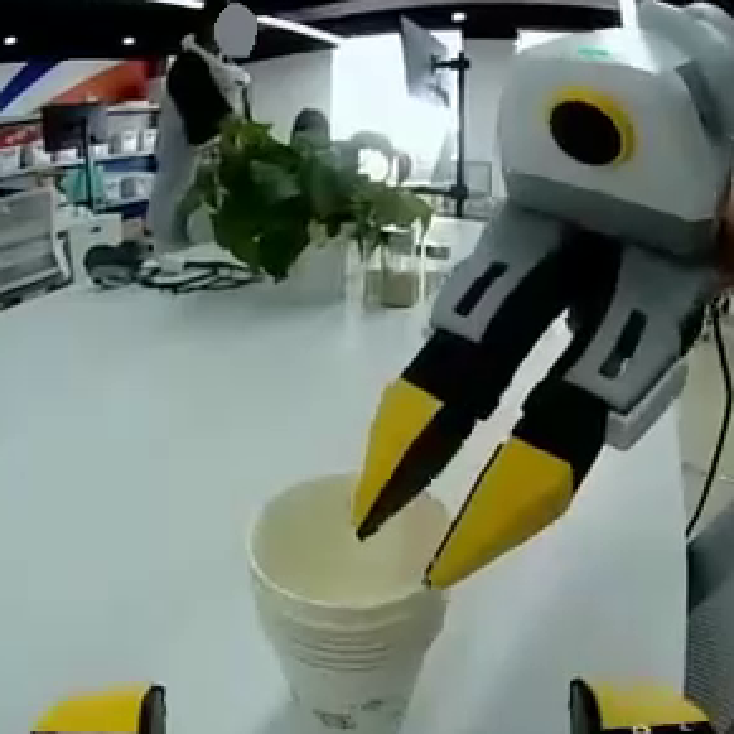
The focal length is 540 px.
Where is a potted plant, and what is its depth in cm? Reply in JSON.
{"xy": [281, 200], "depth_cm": 69.2}
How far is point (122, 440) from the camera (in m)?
0.469
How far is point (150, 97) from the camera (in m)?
4.970
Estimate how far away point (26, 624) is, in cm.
27.3
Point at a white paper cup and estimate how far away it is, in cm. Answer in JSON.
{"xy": [354, 616], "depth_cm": 16.0}
